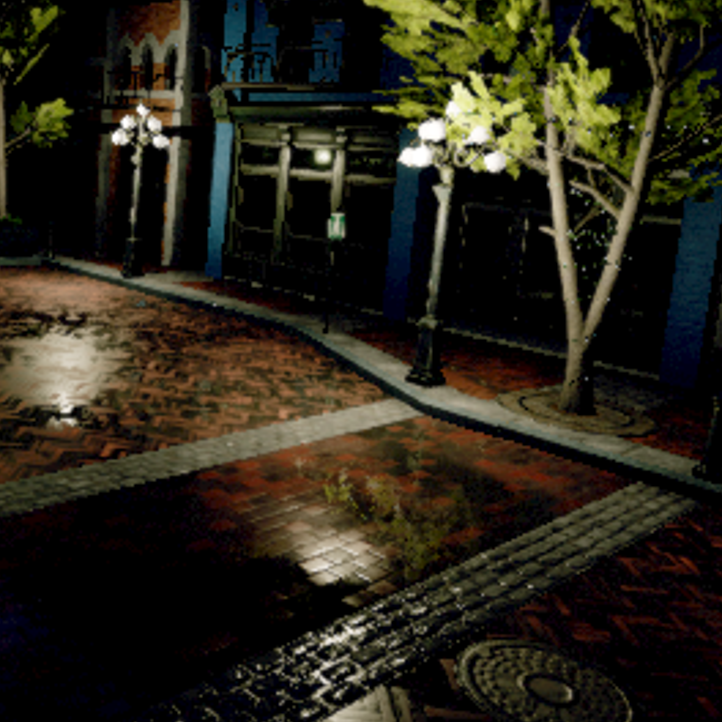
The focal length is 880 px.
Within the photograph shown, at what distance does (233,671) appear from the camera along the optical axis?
5215 millimetres

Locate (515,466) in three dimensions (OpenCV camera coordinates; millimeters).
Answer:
(1504, 1040, 9595)

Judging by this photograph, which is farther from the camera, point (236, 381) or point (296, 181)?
point (296, 181)

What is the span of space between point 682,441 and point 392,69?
8916mm

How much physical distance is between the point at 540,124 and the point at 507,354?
4.27 m

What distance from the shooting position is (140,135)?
17.6 meters

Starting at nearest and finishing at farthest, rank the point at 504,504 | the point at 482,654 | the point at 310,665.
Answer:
the point at 310,665 < the point at 482,654 < the point at 504,504

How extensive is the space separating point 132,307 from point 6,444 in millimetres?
7831

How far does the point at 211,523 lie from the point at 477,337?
9.37 metres

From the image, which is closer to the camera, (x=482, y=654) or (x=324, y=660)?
(x=324, y=660)

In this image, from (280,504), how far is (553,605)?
7.54 ft

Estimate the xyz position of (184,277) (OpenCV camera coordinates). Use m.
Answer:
(-3.98, -1.87, 19.13)

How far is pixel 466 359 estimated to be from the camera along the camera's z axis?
14.0 m

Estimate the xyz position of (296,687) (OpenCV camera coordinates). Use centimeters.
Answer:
(-40, 183, 517)

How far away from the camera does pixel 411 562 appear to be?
7003 millimetres

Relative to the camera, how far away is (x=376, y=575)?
669 centimetres

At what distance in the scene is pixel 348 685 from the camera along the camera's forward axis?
529 cm

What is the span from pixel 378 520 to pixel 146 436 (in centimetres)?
272

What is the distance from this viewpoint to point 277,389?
11381 mm

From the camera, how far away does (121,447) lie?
853 centimetres

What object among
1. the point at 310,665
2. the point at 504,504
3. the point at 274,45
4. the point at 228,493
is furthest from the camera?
the point at 274,45

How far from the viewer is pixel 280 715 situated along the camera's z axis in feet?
16.1
